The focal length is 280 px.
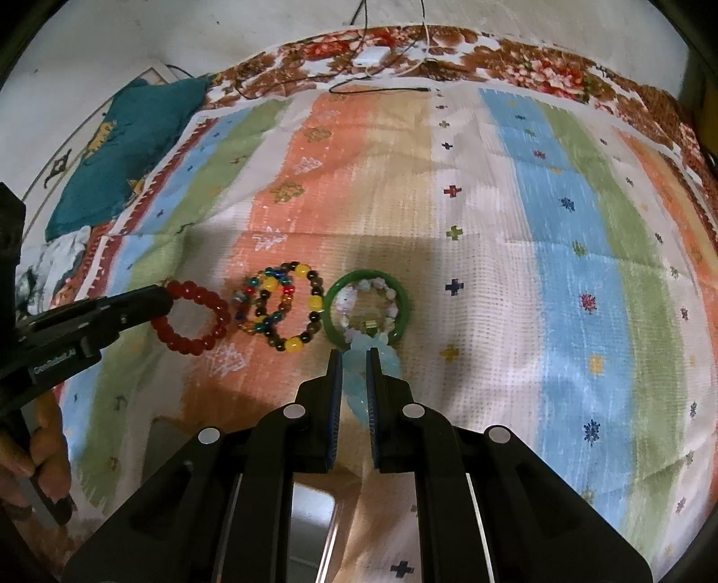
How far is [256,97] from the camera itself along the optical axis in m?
0.539

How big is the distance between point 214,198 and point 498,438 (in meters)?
0.418

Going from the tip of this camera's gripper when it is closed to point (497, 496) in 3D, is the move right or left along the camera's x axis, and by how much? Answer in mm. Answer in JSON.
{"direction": "right", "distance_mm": 33}

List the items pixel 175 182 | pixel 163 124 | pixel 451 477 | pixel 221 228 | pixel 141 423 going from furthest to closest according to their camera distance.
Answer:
pixel 163 124
pixel 175 182
pixel 221 228
pixel 141 423
pixel 451 477

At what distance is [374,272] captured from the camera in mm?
242

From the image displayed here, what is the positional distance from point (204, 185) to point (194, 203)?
41 mm

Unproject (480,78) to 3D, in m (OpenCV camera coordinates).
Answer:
(0.271, -0.477, 0.424)

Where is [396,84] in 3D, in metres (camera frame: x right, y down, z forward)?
(0.076, -0.420, 0.434)

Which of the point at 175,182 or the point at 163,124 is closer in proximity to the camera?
the point at 175,182

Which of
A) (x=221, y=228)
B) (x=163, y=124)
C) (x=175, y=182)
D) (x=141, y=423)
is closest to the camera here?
(x=141, y=423)

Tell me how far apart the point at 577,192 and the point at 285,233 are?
35.5 cm

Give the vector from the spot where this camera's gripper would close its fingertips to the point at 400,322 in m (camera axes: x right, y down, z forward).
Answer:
(0.033, -0.014, 0.090)

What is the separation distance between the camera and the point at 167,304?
0.476ft

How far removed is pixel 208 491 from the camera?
46mm

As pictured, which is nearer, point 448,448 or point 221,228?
point 448,448

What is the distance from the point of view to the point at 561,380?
0.169m

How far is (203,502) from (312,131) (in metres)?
0.458

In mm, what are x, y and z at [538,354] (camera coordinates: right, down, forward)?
(143, 48, 182)

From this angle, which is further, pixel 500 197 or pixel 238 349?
pixel 500 197

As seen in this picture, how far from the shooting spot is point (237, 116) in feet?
1.650

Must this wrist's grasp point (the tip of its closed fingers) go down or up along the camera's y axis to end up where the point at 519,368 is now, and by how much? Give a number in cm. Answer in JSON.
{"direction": "down", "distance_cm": 2.1}

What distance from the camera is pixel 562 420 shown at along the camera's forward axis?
15.4 cm

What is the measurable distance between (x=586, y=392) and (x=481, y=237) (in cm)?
17.3

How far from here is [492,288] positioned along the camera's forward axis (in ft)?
0.701

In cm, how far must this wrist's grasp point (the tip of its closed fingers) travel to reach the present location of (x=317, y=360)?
9.6

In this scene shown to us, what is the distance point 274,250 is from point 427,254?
155 mm

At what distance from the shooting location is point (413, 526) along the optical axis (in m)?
0.137
